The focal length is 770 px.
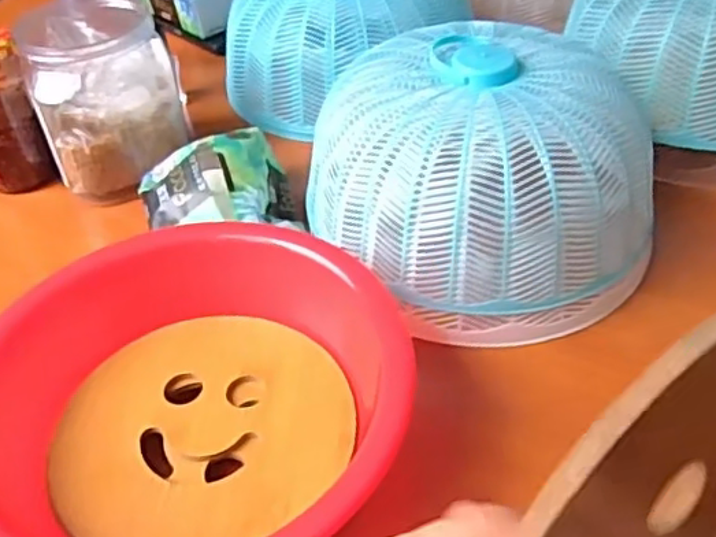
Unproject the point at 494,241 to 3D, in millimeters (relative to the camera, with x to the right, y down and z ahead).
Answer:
(79, -15, 447)

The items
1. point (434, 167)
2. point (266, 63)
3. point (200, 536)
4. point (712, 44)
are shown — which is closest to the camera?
point (200, 536)

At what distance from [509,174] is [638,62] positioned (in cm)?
19.6

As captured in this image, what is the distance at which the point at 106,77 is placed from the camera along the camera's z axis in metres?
0.574

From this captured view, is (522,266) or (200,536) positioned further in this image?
(522,266)

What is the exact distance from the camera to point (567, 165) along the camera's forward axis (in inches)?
17.65

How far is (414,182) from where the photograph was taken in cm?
45.5

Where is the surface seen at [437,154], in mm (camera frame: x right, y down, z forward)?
(47, -68, 456)

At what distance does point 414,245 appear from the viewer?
0.464m

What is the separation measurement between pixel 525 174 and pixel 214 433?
0.751ft

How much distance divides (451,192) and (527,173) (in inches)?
1.84

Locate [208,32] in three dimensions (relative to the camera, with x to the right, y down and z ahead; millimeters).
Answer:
(-157, -249, 808)

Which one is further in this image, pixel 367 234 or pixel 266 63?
pixel 266 63

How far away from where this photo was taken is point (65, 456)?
1.328 feet

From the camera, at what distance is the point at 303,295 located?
436 mm

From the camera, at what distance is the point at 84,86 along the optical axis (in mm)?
579

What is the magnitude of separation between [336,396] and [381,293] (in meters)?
0.066

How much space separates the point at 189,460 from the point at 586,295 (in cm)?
25.5

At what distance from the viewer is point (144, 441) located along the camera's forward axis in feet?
1.372

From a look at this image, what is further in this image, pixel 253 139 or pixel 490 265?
pixel 253 139

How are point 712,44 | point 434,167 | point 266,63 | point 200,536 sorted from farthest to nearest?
point 266,63
point 712,44
point 434,167
point 200,536

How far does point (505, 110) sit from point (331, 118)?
122mm

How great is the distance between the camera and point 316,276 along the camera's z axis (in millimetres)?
432
